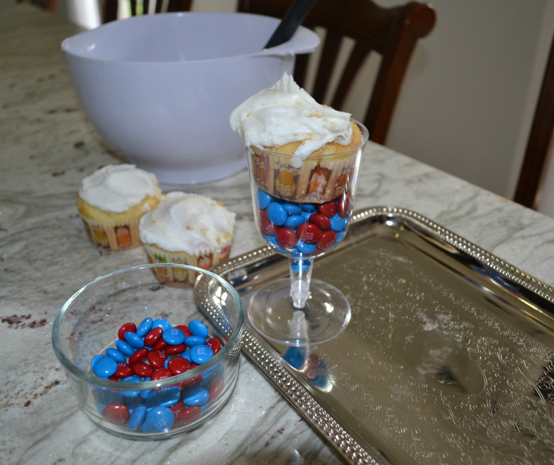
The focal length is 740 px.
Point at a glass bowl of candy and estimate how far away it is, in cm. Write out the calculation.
Position in the image: (150, 350)
Opposite edges: (60, 361), (241, 334)
Span in the image = √((241 − 60)² + (361 − 334)²) = 183 px
Physical span ≈ 11.9 cm
Distance = focal length × physical span ÷ span in the image = 740 × 11.9 ÷ 183 = 48.1 cm
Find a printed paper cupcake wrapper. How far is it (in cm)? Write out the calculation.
Position in the image: (303, 177)
Opposite edges: (254, 174), (352, 178)
Span in the image = √((352 − 254)² + (178 − 174)²) = 98 px
Physical span ≈ 6.3 cm
Distance = focal length × physical span ÷ span in the image = 740 × 6.3 ÷ 98 = 47.6 cm
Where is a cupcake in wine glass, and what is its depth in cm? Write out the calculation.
Position in the image: (300, 204)
Opposite edges: (291, 78), (304, 341)
Span in the image = √((304 − 291)² + (341 − 78)²) = 263 px
Physical span ≈ 17.3 cm
Distance = focal length × physical span ÷ span in the image = 740 × 17.3 ÷ 263 = 48.7 cm
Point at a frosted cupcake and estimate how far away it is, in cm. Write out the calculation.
Position in the image: (297, 143)
Opposite edges: (247, 99), (347, 190)
Span in the image = √((347 − 247)² + (190 − 99)²) = 135 px
Physical span ≈ 8.5 cm
Distance = focal length × physical span ÷ span in the image = 740 × 8.5 ÷ 135 = 46.6 cm
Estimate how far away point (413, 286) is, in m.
0.582
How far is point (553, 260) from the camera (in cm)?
61.4
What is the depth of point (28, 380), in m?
0.488
